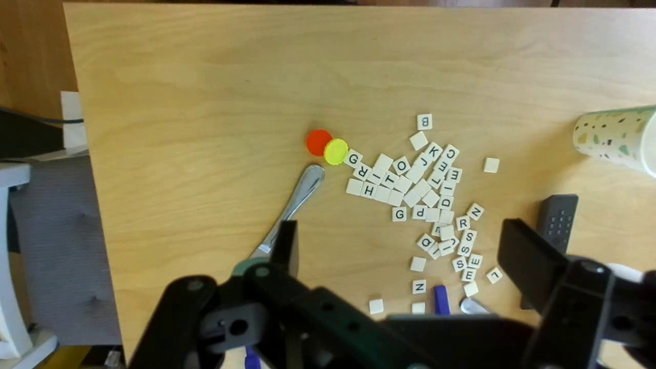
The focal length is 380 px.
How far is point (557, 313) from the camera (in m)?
0.088
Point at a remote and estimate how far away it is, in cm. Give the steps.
Location: (558, 221)
Endpoints: (537, 217), (572, 224)
Apparent size = sqrt((572 - 537)^2 + (224 - 217)^2) = 36 px
Physical size ≈ 4.7 cm
Distance from the camera = focal length * physical size / apparent size = 380 * 4.7 / 36 = 49.6 cm
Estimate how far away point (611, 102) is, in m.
0.512
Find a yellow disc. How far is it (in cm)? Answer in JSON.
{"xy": [336, 152], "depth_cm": 44.8}
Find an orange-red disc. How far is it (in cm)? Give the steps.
Location: (318, 141)
Endpoints: (310, 153), (323, 129)
Apparent size = sqrt((323 - 310)^2 + (153 - 129)^2) = 27 px
Physical size ≈ 3.2 cm
Distance from the camera = focal length * physical size / apparent size = 380 * 3.2 / 27 = 45.0 cm
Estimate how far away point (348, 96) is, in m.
0.448
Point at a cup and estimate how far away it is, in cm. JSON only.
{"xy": [612, 139], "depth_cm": 44.3}
